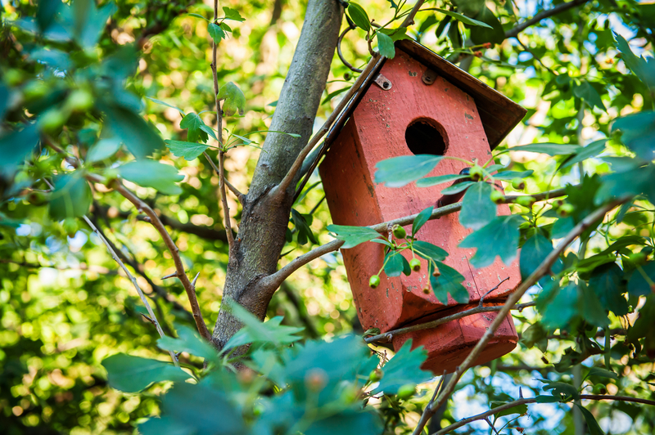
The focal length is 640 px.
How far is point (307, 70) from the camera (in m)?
0.564
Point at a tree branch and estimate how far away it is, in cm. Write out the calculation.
Pixel: (380, 228)
Opposite edges: (259, 282), (564, 189)
Apparent size = √((564 - 259)² + (282 - 189)²) = 319 px
Physical size ≈ 23.0 cm
Depth = focal length · physical size / apparent size = 640 · 23.0 / 319 = 46.1 cm
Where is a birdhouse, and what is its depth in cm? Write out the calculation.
Pixel: (354, 197)
Opposite edges: (405, 40), (437, 374)
Apparent size = √((437 - 405)² + (374 - 40)²) = 336 px
Physical size ≈ 28.1 cm
Depth = focal length · physical size / apparent size = 640 · 28.1 / 336 = 53.5 cm
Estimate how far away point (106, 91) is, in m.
0.310
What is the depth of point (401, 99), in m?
0.547
